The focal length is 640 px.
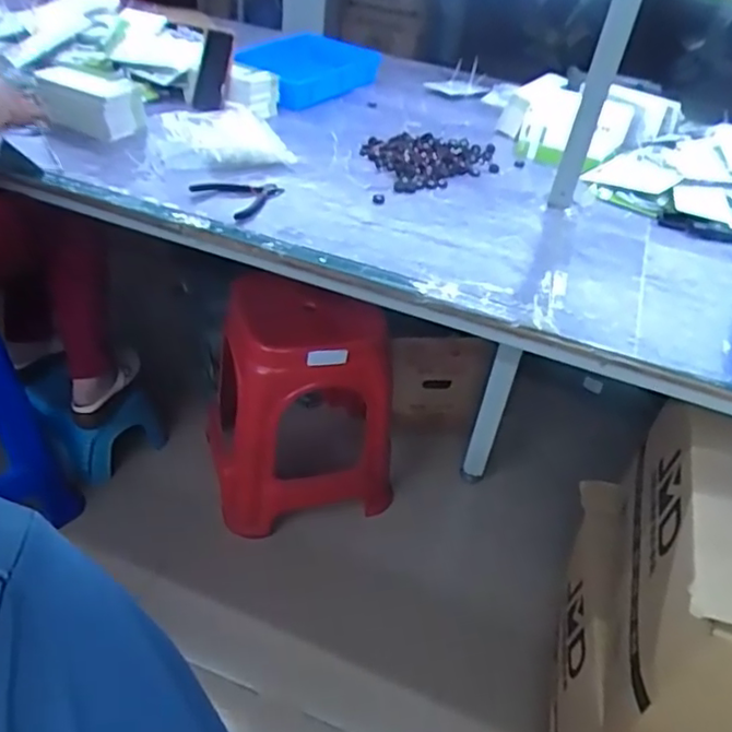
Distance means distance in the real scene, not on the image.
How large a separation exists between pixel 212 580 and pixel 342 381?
0.480m

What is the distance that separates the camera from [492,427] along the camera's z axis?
1.570 meters

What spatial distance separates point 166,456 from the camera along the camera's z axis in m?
1.549

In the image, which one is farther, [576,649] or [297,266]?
[576,649]

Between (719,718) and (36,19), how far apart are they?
1791 millimetres

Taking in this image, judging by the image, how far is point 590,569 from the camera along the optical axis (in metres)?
1.109

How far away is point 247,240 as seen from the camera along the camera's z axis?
3.171 ft

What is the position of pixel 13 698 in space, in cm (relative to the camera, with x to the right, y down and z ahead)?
(-9.7, 9.2, 17.7)

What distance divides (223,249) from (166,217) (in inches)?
4.04

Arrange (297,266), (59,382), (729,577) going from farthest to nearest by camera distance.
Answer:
1. (59,382)
2. (297,266)
3. (729,577)

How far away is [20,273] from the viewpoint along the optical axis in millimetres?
1331

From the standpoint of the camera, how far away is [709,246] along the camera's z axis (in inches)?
44.31

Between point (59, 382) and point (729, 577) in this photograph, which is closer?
point (729, 577)

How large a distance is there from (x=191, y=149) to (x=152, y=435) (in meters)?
0.716

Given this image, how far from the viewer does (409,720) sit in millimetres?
1167

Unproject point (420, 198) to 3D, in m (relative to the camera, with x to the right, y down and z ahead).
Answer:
(0.096, -0.299, 1.150)

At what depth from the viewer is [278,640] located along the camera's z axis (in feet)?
4.107

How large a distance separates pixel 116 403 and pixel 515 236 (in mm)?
888

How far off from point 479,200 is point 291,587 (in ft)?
2.782

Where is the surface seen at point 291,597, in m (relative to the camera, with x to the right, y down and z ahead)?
(-0.151, 0.467, 1.304)

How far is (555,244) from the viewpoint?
1092 mm

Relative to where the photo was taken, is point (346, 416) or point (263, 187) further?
point (346, 416)

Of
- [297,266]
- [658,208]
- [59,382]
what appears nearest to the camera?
[297,266]
